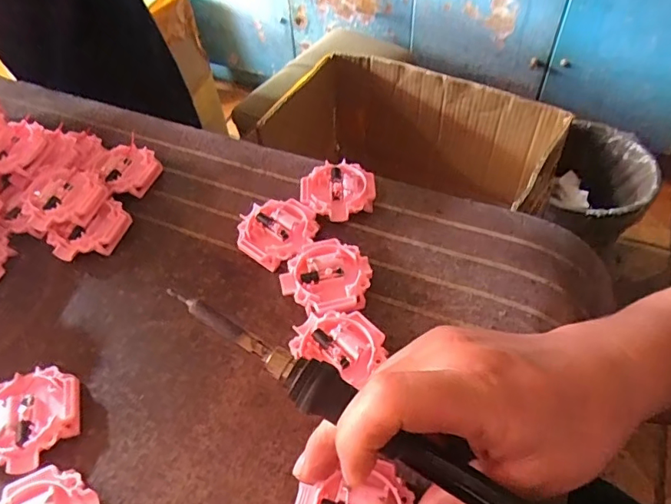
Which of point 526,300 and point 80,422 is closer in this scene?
point 80,422

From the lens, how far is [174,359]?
296 mm

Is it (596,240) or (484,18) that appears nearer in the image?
(596,240)

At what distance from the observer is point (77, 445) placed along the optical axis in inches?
10.55

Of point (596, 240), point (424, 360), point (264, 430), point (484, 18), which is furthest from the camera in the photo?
point (484, 18)

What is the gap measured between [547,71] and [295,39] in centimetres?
65.9

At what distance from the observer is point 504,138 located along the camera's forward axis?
774 mm

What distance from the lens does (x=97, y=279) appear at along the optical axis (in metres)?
0.341

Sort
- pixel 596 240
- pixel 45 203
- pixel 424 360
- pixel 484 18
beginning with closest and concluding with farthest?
pixel 424 360, pixel 45 203, pixel 596 240, pixel 484 18

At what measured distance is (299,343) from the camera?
28.5cm

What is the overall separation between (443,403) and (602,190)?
3.349 ft

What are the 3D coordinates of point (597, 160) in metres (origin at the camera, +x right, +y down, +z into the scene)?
(0.534, -0.185, 1.033)

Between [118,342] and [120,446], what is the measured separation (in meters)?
0.066

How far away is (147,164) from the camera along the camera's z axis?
0.394 m

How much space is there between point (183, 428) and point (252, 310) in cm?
7.9

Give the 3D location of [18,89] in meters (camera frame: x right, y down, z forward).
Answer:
(-0.308, -0.158, 0.492)

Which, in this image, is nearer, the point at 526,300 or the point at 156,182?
the point at 526,300

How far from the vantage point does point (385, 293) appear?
0.317 metres

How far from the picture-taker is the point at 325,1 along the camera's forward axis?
4.158ft

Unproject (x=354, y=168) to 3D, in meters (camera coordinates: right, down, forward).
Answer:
(0.014, -0.061, 0.369)

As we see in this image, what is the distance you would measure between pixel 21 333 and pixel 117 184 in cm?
12.3

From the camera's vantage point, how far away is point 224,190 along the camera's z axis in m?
0.387

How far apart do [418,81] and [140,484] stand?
2.224 feet
